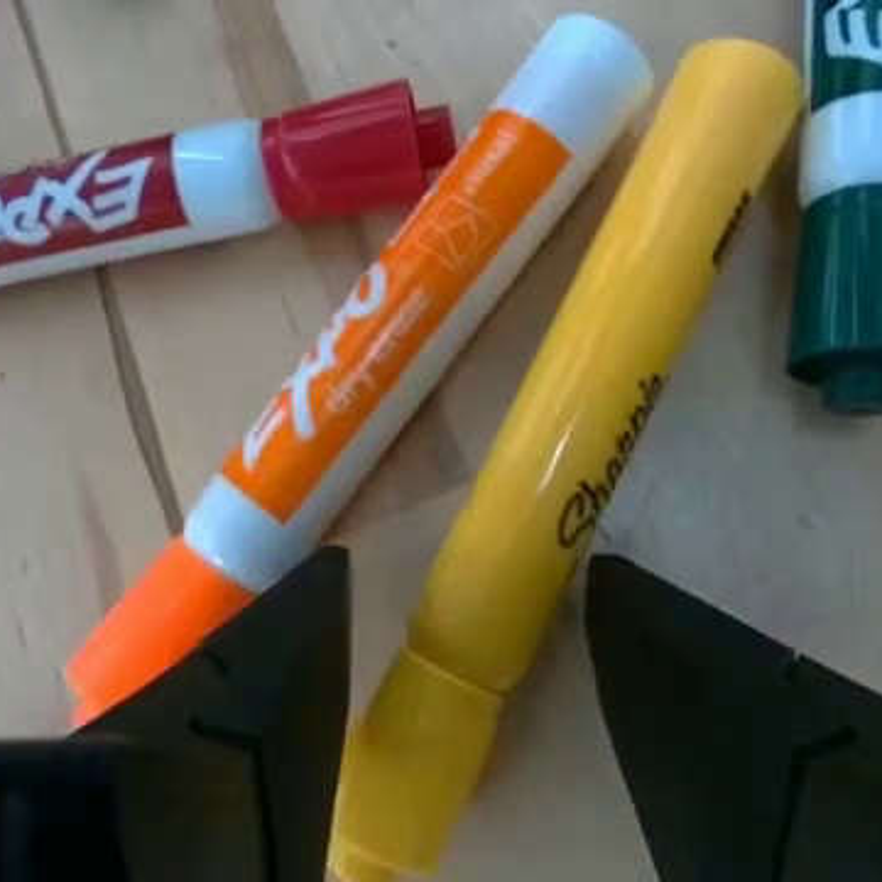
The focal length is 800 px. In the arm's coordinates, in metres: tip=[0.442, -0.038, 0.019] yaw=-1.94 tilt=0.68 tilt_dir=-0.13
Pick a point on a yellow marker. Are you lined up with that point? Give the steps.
Yellow marker: pixel (559, 478)
Spot straight below the gripper: (479, 586)
Gap right in the picture ≈ 0.012 m
Gap up in the picture ≈ 0.011 m
Picture right, in the arm's axes = (cos(yaw), sin(yaw)) = (cos(-1.94), sin(-1.94)) = (-0.361, -0.933)
Picture up, in the arm's axes = (-sin(yaw), cos(yaw)) = (0.933, -0.361)
Move = gap right · picture right + gap up · picture up = 0.012 · (-0.361, -0.933) + 0.011 · (0.933, -0.361) = (0.006, -0.015) m
Goal = tip + move = (0.442, -0.038) + (0.006, -0.015) = (0.448, -0.053) m
Length of the move = √(0.006² + (-0.015)²) = 0.016 m
Lined up (within 0.02 m)? 0.016 < 0.02, so yes
